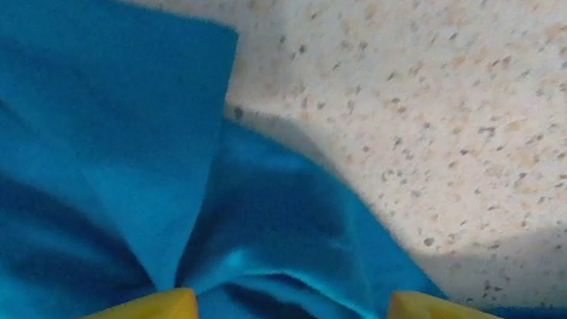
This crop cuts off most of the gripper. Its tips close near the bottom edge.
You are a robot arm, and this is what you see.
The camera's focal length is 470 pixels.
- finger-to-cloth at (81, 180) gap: 89 mm
